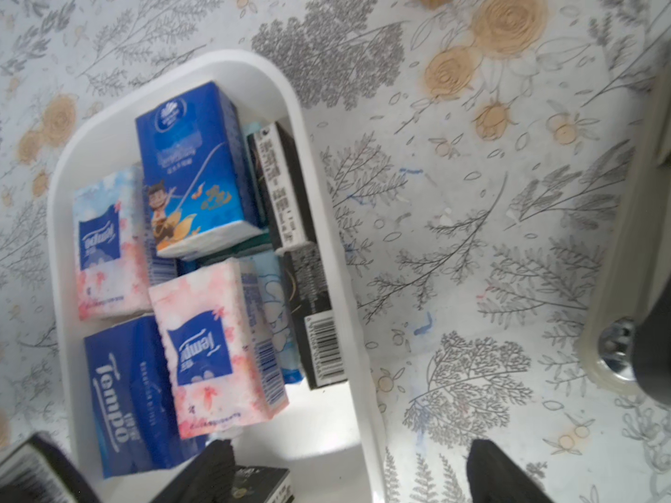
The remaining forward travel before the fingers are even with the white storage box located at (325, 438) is 2.8 in.
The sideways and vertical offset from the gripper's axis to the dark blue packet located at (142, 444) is 4.1 in left and 2.0 in down.
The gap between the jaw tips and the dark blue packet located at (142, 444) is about 4.8 in.
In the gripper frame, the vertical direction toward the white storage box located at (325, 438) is down.
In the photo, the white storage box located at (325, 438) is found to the left of the gripper.
